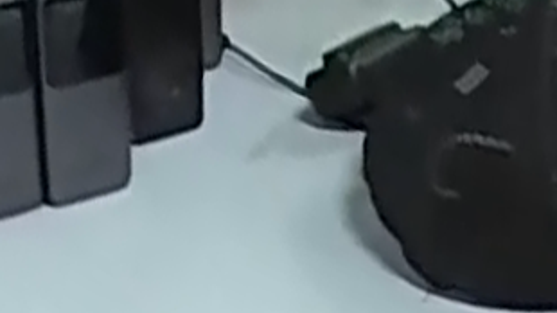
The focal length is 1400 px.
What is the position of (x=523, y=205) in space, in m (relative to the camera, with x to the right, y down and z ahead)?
(0.126, 0.025, 0.716)

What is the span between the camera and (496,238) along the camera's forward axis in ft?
2.42

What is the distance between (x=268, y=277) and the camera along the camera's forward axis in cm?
71.2

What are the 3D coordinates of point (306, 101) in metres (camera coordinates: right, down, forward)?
(0.019, -0.037, 0.941)

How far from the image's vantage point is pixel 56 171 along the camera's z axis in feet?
2.62

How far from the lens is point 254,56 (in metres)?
1.02

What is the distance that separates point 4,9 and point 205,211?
0.523ft

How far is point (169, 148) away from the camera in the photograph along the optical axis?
2.813ft

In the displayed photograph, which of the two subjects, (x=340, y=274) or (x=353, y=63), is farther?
(x=353, y=63)

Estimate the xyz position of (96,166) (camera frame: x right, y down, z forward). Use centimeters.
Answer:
(-10.7, 0.6, 82.0)

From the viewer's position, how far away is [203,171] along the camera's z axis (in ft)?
2.73

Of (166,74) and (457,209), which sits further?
(166,74)

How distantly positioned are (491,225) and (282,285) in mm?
119

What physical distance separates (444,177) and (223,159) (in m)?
0.16

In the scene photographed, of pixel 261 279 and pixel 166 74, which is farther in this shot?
pixel 166 74

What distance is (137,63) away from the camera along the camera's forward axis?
0.83 m

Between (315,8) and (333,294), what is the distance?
0.45 meters

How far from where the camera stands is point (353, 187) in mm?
812

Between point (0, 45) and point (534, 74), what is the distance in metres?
0.32

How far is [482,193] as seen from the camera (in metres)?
0.73

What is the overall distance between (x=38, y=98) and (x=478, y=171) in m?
0.24
